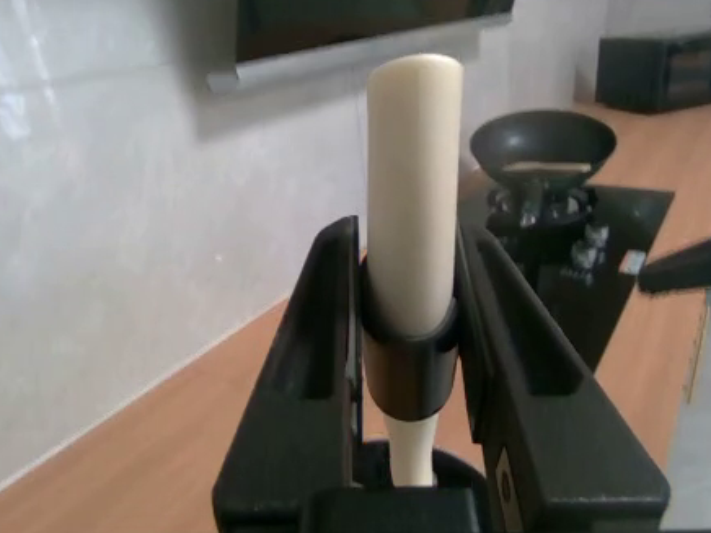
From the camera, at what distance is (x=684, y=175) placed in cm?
121.0

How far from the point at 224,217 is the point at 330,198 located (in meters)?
0.268

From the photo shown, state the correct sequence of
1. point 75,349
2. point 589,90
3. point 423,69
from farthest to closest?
1. point 589,90
2. point 75,349
3. point 423,69

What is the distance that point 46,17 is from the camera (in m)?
0.562

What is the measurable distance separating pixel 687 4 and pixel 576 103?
1.715ft

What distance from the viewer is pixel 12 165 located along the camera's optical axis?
22.24 inches

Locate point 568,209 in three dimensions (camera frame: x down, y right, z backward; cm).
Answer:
(-10.9, 40.3, -99.5)

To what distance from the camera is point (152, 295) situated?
742 millimetres

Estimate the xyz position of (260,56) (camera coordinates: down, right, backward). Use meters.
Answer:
(-0.268, -0.121, -0.675)

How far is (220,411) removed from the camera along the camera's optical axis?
26.96 inches

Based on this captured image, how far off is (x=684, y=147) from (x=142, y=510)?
1485 millimetres

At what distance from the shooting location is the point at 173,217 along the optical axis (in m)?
0.747

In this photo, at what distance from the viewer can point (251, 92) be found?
81.5 centimetres

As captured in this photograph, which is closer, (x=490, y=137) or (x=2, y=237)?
(x=2, y=237)

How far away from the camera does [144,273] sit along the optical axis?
725 mm

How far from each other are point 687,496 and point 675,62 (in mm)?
1291

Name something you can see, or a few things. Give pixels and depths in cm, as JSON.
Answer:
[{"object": "handle", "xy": [413, 157], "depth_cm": 8.8}, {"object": "pan", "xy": [543, 139], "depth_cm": 120.3}]

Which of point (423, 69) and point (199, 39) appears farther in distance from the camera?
point (199, 39)
